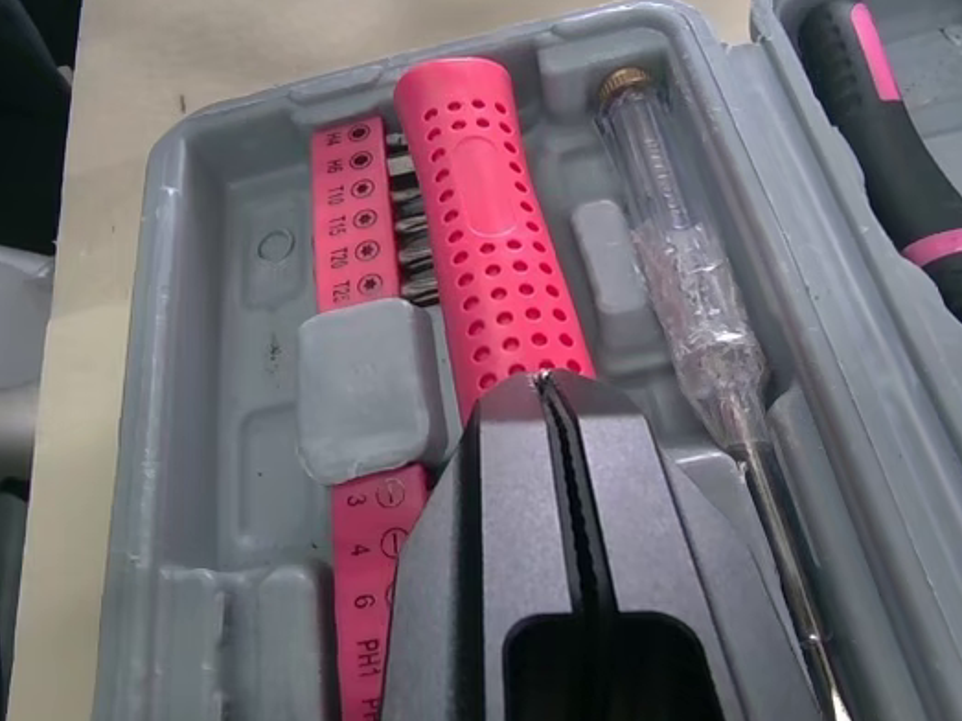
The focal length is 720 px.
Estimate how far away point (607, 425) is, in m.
0.07
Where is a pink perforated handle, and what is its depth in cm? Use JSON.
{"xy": [486, 221], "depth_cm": 12.4}
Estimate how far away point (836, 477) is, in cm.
10.7
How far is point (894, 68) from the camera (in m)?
0.15
